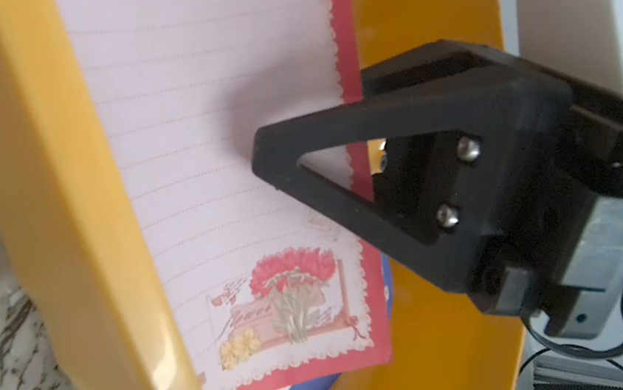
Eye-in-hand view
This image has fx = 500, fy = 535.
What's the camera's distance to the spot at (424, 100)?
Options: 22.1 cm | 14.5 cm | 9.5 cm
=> 14.5 cm
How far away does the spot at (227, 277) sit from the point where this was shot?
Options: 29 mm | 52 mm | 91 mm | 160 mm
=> 160 mm
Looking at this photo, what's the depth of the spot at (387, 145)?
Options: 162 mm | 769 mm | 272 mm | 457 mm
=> 162 mm
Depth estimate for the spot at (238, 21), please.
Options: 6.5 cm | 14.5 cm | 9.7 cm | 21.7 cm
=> 14.5 cm
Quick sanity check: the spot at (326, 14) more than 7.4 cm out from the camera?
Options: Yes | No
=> Yes
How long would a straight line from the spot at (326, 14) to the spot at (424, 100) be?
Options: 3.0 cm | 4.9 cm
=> 4.9 cm
